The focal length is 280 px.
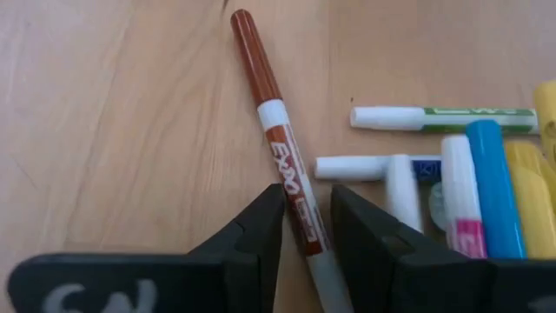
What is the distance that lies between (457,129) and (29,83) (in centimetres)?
16.9

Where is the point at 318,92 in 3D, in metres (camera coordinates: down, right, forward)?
(-0.027, 0.017, 0.118)

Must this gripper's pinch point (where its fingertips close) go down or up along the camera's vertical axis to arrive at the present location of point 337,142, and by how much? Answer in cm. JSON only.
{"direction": "up", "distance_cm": 2.5}

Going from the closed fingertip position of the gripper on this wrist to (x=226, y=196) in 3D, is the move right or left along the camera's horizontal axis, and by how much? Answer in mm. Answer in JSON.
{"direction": "left", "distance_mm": 29}

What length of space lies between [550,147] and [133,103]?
0.14 metres

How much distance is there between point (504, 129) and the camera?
0.370 ft

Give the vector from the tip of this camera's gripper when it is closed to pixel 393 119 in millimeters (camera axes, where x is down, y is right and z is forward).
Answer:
(-33, 35, 1)

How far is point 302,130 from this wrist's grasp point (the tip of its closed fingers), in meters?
0.03

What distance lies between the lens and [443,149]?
0.09 meters

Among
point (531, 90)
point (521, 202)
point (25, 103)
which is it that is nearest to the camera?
point (521, 202)

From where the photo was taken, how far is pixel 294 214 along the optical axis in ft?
0.32

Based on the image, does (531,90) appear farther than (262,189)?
Yes

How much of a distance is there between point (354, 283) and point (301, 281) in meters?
0.02

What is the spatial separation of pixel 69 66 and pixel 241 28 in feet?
0.23

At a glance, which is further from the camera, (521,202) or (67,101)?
(67,101)

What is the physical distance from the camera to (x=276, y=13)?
12.8cm

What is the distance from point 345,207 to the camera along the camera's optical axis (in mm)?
86

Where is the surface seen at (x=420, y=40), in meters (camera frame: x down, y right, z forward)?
(-0.055, 0.068, 0.132)

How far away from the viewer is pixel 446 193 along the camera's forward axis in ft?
0.29

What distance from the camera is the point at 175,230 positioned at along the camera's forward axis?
97mm

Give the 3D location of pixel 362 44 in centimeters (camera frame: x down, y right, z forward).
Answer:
(-5.1, 3.9, 12.8)

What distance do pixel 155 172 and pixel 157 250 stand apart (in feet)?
0.09

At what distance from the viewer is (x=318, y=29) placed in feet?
0.42

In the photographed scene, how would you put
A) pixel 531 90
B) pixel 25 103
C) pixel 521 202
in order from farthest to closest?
pixel 531 90 → pixel 25 103 → pixel 521 202

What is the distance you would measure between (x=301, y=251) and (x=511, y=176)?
0.07 m

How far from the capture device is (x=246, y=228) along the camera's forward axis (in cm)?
7.1

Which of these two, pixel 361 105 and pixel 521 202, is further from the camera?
pixel 361 105
